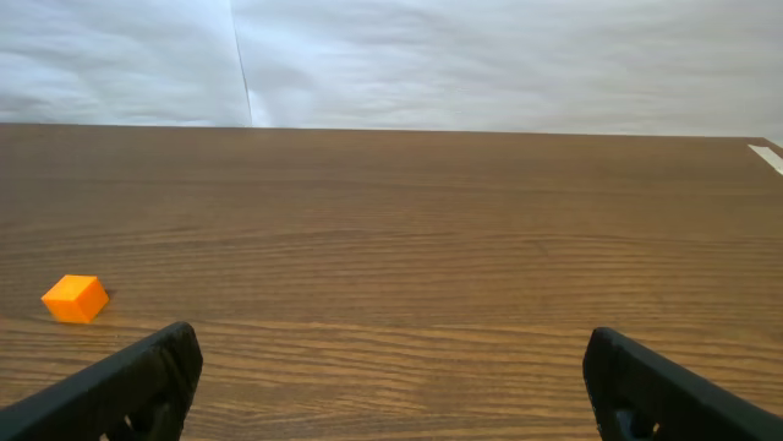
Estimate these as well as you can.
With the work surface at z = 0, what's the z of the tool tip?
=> 6.7 inches
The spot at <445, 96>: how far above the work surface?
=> 2.1 inches
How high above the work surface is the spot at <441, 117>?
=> 0.8 inches
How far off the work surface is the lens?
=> 9.9 inches
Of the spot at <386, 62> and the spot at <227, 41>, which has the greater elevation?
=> the spot at <227, 41>
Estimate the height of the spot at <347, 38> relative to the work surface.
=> 5.1 inches
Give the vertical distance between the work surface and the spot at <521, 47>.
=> 4.8 inches
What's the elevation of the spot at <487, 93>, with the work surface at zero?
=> 2.3 inches
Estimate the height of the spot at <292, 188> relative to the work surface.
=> 0.0 inches
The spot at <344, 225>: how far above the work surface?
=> 0.0 inches
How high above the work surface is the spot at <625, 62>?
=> 4.2 inches
